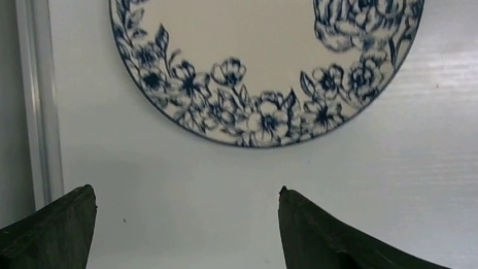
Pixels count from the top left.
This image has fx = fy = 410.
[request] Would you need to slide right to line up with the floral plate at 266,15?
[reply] Yes.
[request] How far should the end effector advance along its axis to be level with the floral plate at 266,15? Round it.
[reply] Around 0.18 m to go.
